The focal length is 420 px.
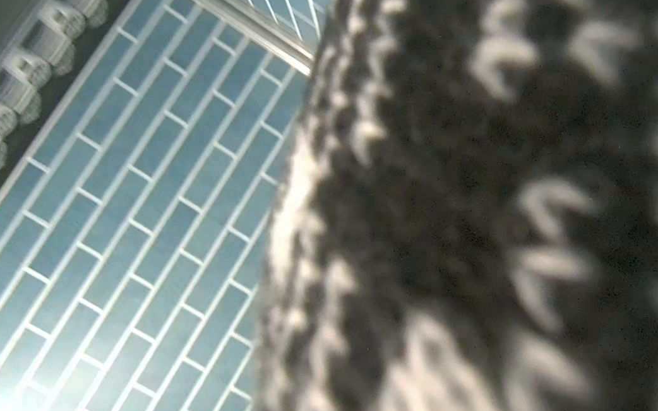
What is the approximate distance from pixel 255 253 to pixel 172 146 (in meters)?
0.189

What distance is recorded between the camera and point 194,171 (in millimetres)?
692

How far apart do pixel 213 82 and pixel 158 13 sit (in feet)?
0.392

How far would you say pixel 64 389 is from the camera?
69.0cm

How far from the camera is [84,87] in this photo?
0.704m

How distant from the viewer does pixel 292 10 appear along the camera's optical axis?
58.4 centimetres

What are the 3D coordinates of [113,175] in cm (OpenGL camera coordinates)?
(-29.6, 4.0, -69.8)

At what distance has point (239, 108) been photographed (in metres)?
0.692

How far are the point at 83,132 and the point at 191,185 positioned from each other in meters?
0.158

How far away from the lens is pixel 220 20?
69.7 centimetres

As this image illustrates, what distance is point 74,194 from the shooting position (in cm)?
69.9

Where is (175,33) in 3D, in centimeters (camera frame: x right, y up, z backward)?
(-21.6, 23.7, -70.1)

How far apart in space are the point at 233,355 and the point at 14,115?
43.2 centimetres

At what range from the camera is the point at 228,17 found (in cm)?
68.4

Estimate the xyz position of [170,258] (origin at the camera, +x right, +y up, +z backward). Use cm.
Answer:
(-21.9, -7.3, -68.9)

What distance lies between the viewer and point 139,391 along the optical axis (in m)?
0.686

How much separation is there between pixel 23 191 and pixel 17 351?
204mm

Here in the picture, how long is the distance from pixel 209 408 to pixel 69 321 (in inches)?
8.82
